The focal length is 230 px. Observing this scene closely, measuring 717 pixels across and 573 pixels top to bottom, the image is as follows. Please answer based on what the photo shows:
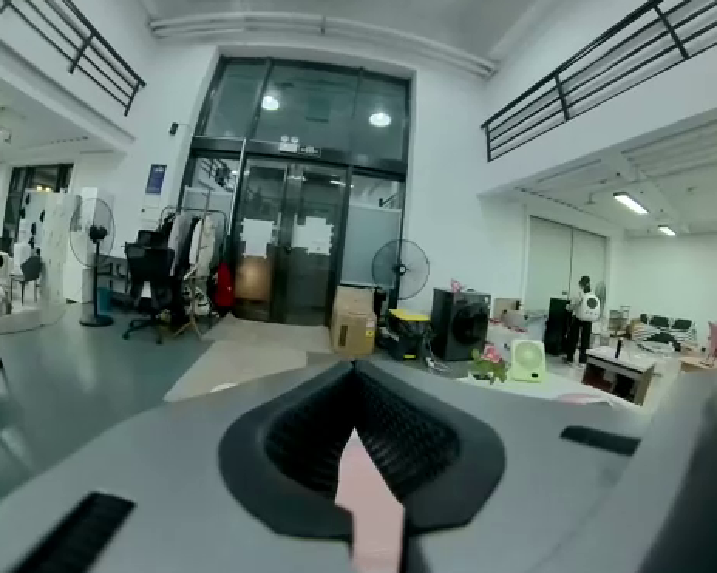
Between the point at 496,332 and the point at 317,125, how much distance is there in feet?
14.360

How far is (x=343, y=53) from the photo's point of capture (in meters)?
2.936

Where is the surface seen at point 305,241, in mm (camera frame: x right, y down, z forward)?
(-849, -702, 3610)

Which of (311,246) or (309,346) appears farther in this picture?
(311,246)

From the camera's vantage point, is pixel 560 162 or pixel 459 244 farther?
pixel 459 244

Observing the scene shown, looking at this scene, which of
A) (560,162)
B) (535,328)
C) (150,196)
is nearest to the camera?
(560,162)

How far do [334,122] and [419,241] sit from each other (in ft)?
8.402

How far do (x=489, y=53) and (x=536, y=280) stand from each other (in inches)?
185.50

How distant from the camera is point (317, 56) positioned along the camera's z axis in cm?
301.2

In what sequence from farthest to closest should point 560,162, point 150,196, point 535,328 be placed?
point 535,328 > point 150,196 > point 560,162

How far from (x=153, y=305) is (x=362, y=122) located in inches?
164.04

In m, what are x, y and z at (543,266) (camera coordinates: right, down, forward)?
(3.971, -0.305, 4.318)

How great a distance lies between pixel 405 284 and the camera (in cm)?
364.5

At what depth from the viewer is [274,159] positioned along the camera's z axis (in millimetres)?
3339

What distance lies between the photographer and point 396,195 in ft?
12.397

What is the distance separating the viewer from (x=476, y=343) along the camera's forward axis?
304.2cm

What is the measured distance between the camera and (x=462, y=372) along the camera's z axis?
2636 mm

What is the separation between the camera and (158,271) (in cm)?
206.3

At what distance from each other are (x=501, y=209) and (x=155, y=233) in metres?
5.228

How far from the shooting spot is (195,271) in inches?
96.60

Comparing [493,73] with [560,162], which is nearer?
[560,162]

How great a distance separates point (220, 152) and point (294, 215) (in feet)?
5.741

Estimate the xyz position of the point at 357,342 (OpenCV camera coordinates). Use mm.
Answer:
(-9, 702, 2958)
